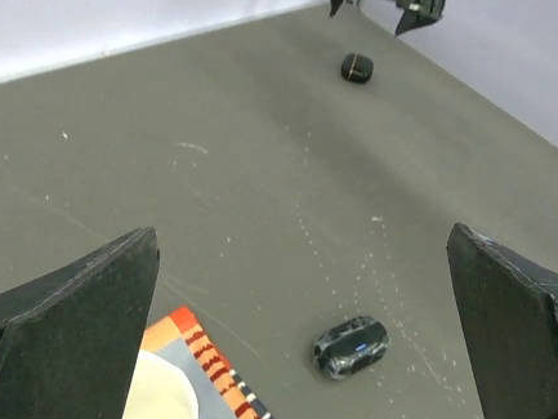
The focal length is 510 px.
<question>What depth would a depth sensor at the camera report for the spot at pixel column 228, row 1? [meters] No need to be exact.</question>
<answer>0.76</answer>
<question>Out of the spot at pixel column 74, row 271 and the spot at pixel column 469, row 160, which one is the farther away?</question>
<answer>spot at pixel column 469, row 160</answer>
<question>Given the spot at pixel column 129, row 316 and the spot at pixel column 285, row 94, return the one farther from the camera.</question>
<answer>spot at pixel column 285, row 94</answer>
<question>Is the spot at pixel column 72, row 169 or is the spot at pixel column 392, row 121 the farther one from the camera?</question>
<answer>spot at pixel column 392, row 121</answer>
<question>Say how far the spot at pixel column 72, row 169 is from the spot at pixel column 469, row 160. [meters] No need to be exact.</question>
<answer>0.47</answer>
